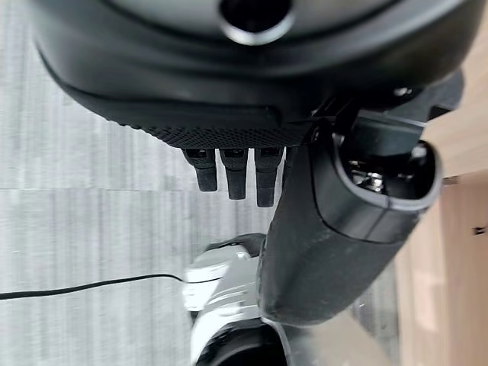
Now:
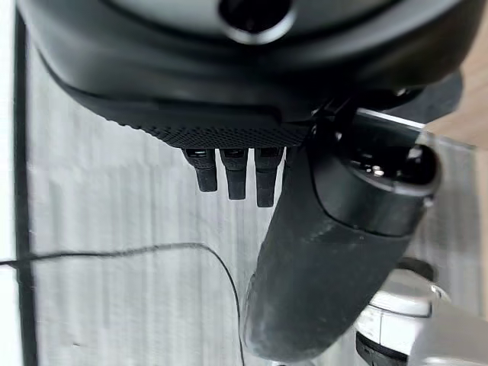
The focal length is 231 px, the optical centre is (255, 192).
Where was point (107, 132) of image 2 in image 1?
[57, 160]
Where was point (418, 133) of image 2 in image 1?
on the gripper
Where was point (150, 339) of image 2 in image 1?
out of view
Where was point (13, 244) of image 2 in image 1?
out of view
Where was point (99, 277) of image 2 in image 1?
[46, 313]
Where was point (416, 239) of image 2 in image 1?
hidden
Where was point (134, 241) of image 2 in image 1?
[86, 272]
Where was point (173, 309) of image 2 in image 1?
[129, 339]
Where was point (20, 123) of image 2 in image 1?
out of view
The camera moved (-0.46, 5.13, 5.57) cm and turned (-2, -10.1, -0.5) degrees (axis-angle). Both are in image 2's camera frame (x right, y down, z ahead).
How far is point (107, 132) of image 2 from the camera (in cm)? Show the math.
In image 1: (57, 160)
Lens distortion: small
With the camera's turn undone = (57, 160) rotated by (2, 10.1, 0.5) degrees = (118, 155)
Shift in y = 155 - 132 = 23 px
Pixels from centre = 155 - 192 = -37 px
Depth = (focal length · move down - pixels from centre · move ahead) / shift = (231 · 5.13 - (-37) · 5.57) / 23 = (1185.03 - (-206.09)) / 23 = 1391.12 / 23 = 60.5 cm
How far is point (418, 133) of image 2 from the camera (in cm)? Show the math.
In image 1: it moves with the camera, so can't triangulate
Depth ≈ 5.6 cm
